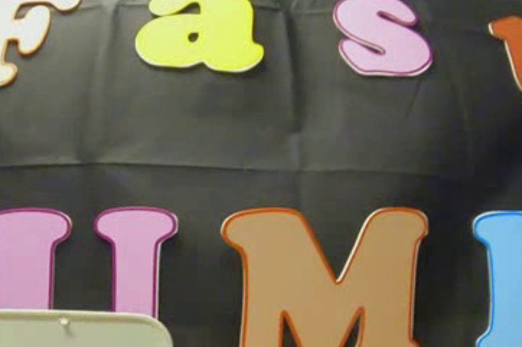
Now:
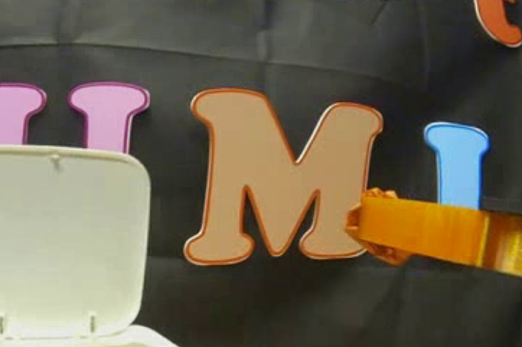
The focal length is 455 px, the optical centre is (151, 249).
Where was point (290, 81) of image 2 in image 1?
[326, 189]
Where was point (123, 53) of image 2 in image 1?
[149, 172]
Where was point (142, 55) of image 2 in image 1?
[168, 172]
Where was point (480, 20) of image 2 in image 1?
[519, 85]
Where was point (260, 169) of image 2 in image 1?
[298, 292]
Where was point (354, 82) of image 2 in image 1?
[394, 182]
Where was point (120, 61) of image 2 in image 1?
[146, 180]
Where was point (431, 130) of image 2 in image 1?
[480, 222]
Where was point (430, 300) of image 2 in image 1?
out of view
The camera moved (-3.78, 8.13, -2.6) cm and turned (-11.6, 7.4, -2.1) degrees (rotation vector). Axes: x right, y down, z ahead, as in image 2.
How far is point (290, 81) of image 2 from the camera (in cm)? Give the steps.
Same point in image 1: (326, 189)
Lens distortion: too large to triangulate
Estimated depth ≈ 67.6 cm
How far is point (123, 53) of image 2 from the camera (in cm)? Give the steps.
Same point in image 1: (149, 172)
Lens distortion: too large to triangulate
Estimated depth ≈ 67.3 cm
